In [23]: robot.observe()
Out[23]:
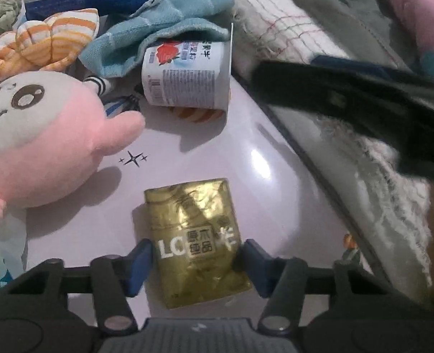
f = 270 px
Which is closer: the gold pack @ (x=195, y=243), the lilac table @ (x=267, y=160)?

the gold pack

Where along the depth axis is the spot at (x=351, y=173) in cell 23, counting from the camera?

22 cm

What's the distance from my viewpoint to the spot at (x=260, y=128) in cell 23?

23 cm

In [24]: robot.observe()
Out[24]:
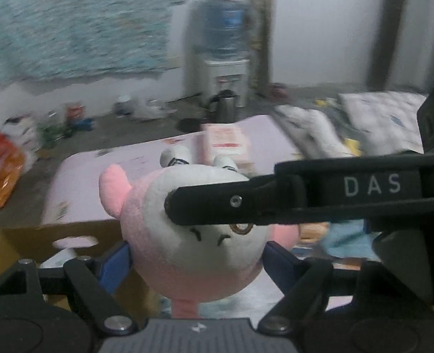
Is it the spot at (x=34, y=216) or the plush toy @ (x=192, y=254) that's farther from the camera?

the spot at (x=34, y=216)

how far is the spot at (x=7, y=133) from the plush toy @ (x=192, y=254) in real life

188 cm

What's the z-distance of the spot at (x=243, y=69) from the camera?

168 cm

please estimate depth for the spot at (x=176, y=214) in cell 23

14 cm

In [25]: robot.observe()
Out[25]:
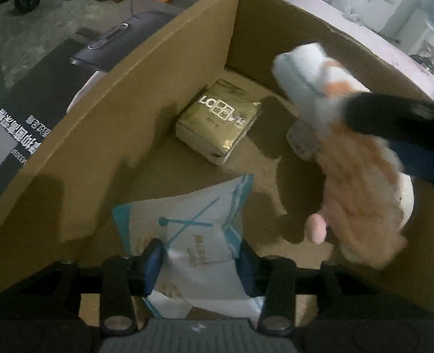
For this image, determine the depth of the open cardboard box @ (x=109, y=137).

16 cm

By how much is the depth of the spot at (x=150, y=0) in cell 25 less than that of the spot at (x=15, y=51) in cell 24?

86 cm

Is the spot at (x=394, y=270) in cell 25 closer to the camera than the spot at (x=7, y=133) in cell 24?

yes

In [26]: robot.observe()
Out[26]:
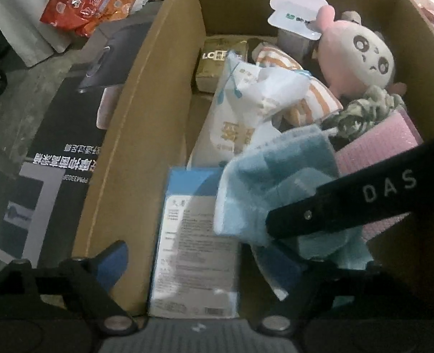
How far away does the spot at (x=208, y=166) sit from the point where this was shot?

26 cm

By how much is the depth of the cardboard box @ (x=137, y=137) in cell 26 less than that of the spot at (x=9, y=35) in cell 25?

77 cm

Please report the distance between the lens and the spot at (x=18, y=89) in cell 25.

33 cm

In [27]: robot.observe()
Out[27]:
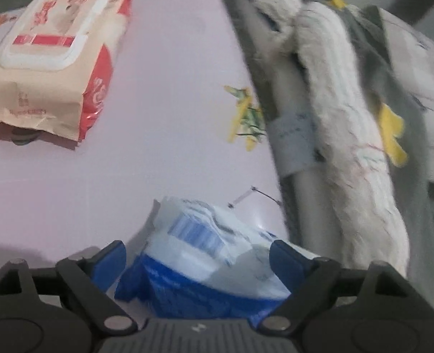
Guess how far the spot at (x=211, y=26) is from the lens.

29 cm

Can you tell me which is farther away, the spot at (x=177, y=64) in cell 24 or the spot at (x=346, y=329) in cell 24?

the spot at (x=177, y=64) in cell 24

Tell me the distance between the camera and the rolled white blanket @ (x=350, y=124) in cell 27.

20 cm

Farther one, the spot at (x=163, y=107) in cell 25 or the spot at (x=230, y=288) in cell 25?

the spot at (x=163, y=107) in cell 25

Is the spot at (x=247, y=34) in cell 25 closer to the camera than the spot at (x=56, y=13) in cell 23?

no

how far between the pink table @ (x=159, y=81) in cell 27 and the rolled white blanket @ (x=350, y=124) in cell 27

18 cm

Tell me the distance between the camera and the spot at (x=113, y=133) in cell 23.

13 cm

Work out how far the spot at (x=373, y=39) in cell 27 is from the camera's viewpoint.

31 cm

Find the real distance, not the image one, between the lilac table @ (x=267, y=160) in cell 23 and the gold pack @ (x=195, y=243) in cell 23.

11 cm

